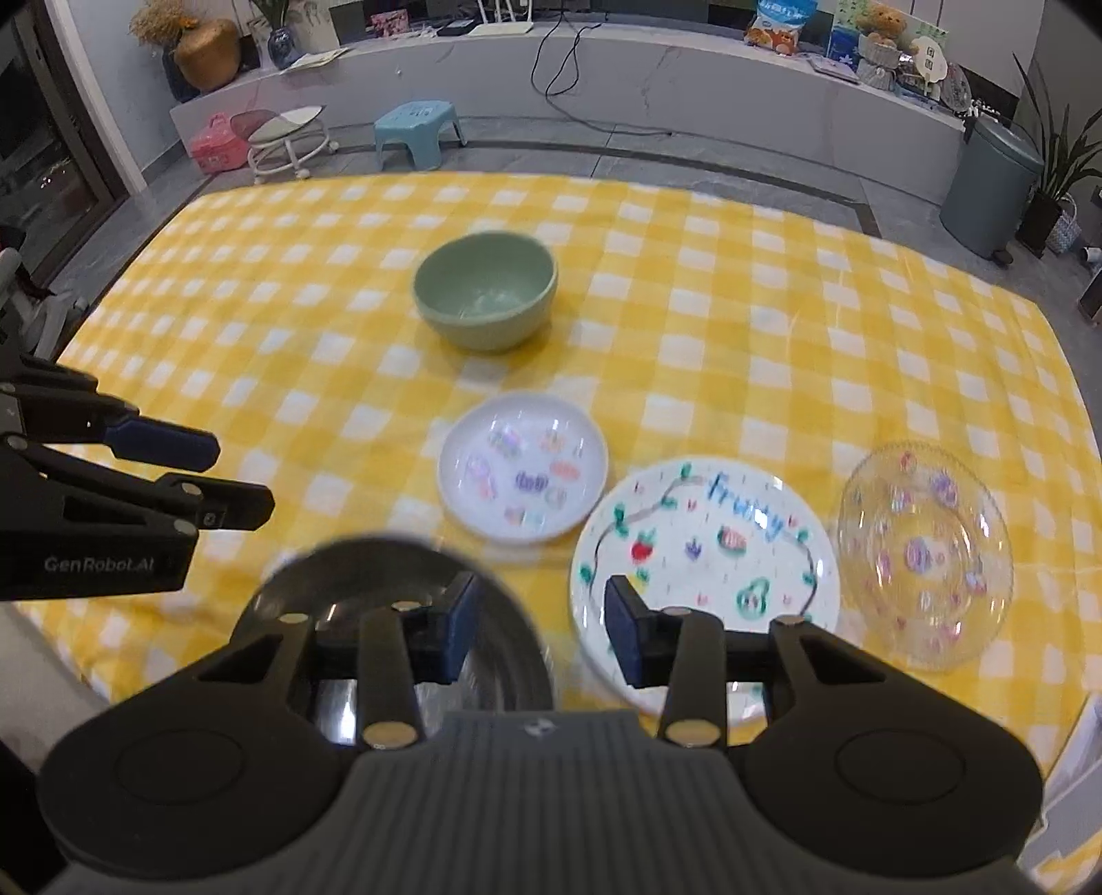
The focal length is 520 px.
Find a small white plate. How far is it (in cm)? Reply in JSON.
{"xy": [523, 476], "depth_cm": 31.0}
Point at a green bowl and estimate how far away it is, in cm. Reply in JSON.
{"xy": [485, 290], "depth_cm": 37.1}
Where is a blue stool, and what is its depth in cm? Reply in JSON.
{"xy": [417, 131], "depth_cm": 118.6}
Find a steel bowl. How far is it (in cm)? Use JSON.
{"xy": [386, 572], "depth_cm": 18.7}
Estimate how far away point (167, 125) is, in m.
1.651
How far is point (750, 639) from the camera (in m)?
0.089
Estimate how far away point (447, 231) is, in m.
0.448
